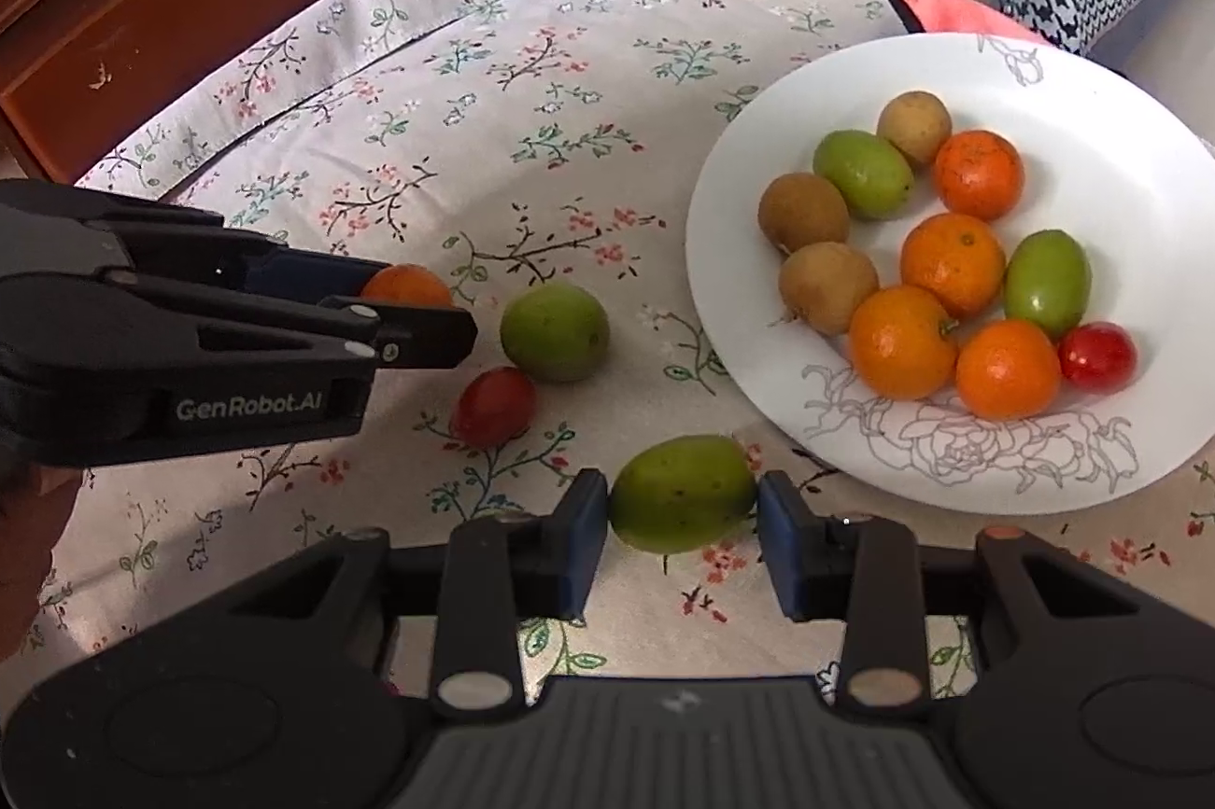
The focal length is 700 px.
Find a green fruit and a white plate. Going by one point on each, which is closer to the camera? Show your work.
Green fruit: pixel (685, 489), depth ≈ 13.9 cm
White plate: pixel (1116, 174), depth ≈ 22.0 cm
Depths: 13.9 < 22.0
Closer to the camera: green fruit
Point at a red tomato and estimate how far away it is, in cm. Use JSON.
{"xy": [1100, 358], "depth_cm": 16.5}
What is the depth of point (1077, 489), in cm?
15.8
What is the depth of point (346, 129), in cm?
31.7
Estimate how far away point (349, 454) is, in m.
0.207
